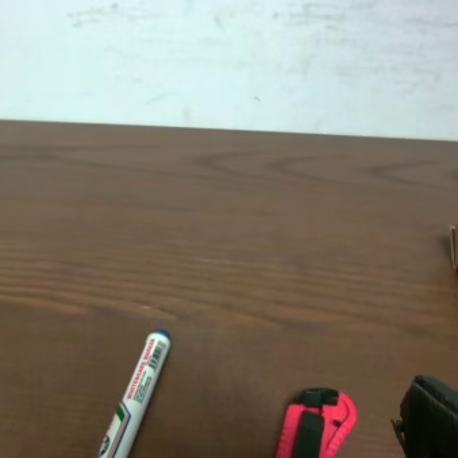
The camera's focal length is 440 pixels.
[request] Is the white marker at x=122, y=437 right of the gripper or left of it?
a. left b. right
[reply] a. left
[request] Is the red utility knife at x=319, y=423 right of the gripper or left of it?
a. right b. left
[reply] a. right
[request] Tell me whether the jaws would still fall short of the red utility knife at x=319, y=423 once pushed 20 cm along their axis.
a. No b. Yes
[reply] a. No
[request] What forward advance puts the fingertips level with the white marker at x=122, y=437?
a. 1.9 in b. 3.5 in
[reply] b. 3.5 in
